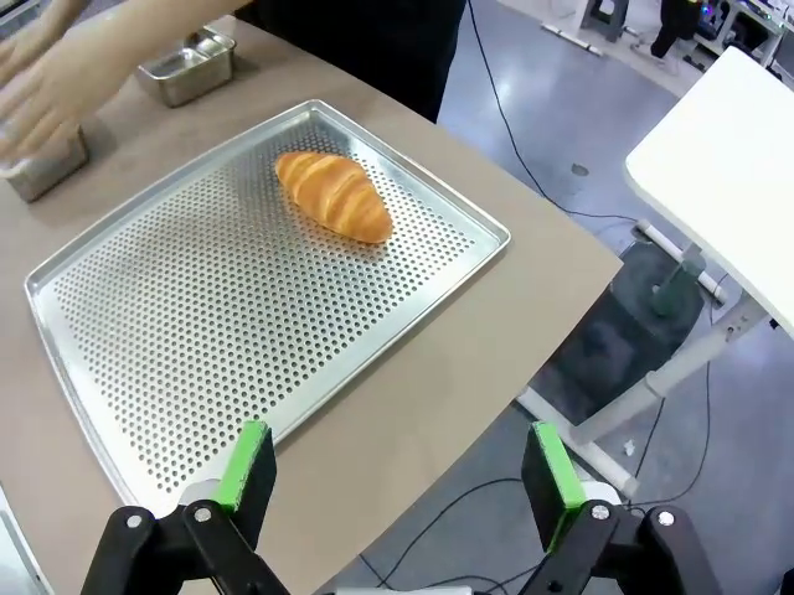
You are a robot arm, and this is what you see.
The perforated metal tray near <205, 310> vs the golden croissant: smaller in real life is the golden croissant.
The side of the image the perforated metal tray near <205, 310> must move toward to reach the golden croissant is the right.
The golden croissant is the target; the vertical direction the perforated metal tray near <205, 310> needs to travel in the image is up.
